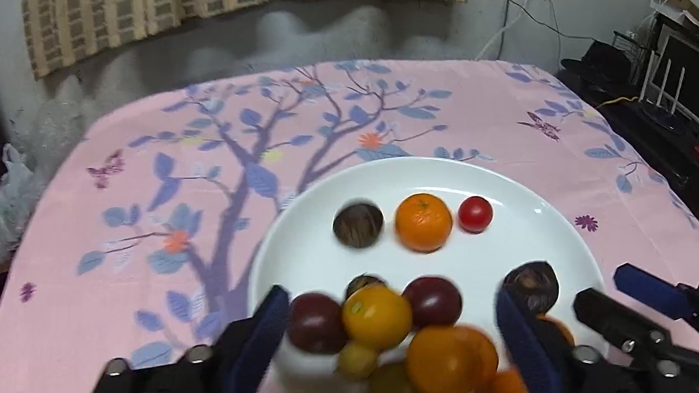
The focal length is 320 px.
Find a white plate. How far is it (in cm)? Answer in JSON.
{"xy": [552, 241], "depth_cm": 25.1}
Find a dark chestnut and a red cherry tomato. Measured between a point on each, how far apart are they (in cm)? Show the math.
Dark chestnut: at (358, 226), depth ≈ 24.1 cm
Red cherry tomato: at (475, 213), depth ≈ 25.8 cm
Offset in the image plane ≈ 9.5 cm
Depth offset = 25.8 − 24.1 = 1.7 cm
Straight-line distance = √(offset in the image plane² + depth offset²) = √(9.5² + 1.7²) = 9.7 cm
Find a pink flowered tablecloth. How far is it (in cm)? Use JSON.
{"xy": [138, 230], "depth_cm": 23.7}
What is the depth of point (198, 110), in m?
0.388
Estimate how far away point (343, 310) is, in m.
0.164
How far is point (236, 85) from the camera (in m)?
0.441
